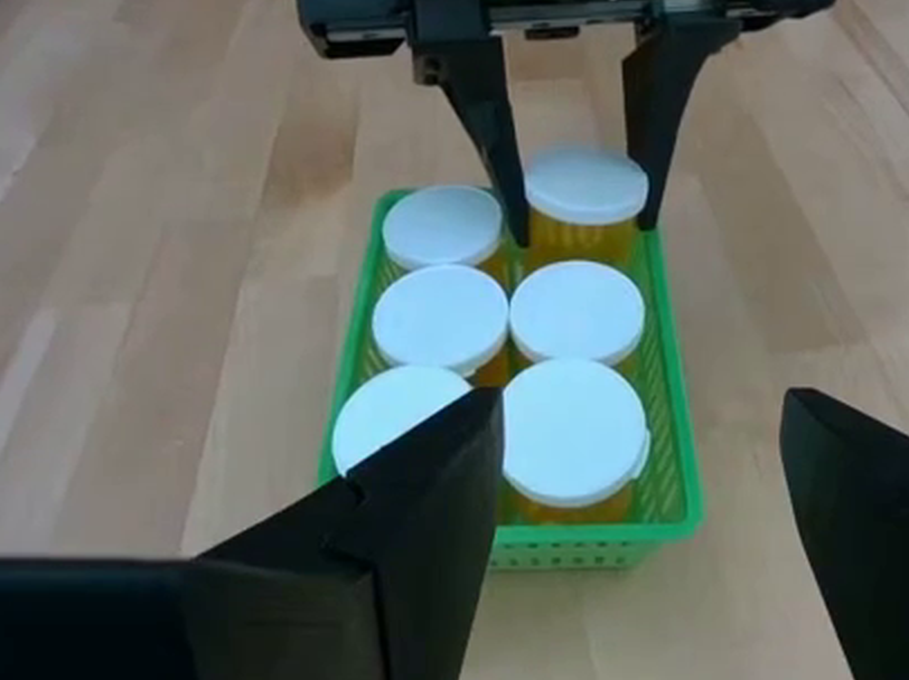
Let's figure out how wide the pill bottle @ (439, 314) is.
(a) 44 mm (b) 89 mm (c) 22 mm (d) 11 mm
Answer: (a)
